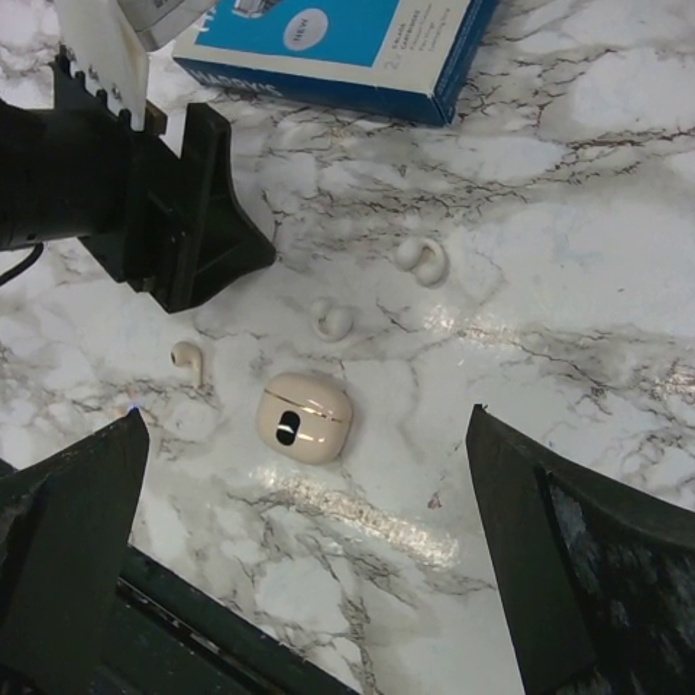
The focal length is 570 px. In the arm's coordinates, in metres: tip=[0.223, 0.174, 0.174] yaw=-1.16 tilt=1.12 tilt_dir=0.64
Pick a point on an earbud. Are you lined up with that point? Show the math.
Earbud: at (422, 257)
Spot straight below the gripper: (453, 442)
Gap right in the image ≈ -0.010 m
Gap up in the image ≈ 0.099 m
Image right, in the arm's axes = (cos(yaw), sin(yaw)) = (cos(-1.16), sin(-1.16)) = (0.399, -0.917)
Image up, in the arm's axes = (-sin(yaw), cos(yaw)) = (0.917, 0.399)
Move = gap right · image right + gap up · image up = -0.010 · (0.399, -0.917) + 0.099 · (0.917, 0.399) = (0.087, 0.049) m
Target = tip + move = (0.223, 0.174) + (0.087, 0.049) = (0.310, 0.223) m
Length of the move = √(0.087² + 0.049²) = 0.100 m
Lined up (within 0.02 m)? 0.100 ≥ 0.02, so no
